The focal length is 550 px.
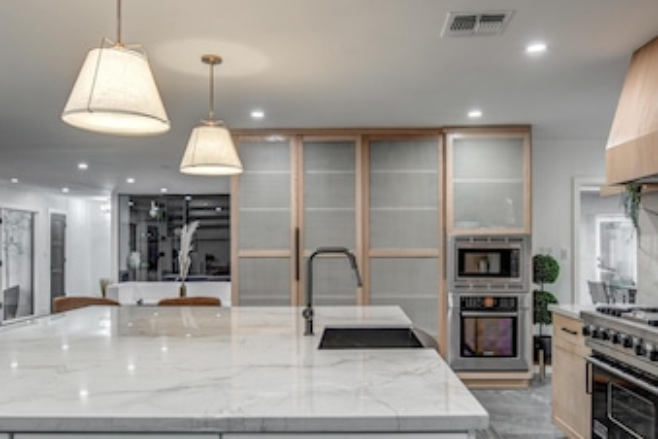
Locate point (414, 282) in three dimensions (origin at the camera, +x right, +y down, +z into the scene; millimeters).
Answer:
(830, 610, 5210)

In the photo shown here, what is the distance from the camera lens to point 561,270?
18.6 ft

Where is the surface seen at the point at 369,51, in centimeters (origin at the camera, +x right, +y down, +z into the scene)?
(25, -97, 328)

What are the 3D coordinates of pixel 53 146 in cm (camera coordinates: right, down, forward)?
(-305, -79, 642)

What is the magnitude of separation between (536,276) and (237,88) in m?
3.41

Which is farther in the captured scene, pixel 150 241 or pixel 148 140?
pixel 150 241

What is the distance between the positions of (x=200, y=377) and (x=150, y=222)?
402 inches

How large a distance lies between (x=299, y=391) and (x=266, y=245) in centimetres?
398

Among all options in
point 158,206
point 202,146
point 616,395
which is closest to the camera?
point 616,395

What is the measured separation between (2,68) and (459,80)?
2969 mm

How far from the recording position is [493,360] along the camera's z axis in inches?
195

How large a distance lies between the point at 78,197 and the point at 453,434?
1194 cm

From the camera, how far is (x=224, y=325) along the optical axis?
8.69ft

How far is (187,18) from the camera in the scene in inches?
113

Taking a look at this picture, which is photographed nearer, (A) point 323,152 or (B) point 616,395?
(B) point 616,395

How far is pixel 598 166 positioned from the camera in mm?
5724

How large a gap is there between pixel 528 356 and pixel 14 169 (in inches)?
290

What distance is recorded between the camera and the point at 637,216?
360cm

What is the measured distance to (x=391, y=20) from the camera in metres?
2.84

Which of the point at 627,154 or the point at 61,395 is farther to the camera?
the point at 627,154

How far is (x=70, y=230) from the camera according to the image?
11793mm

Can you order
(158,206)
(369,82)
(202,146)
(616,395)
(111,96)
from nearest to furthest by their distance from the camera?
(111,96) → (616,395) → (202,146) → (369,82) → (158,206)

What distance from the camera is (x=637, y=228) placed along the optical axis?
3.64 metres
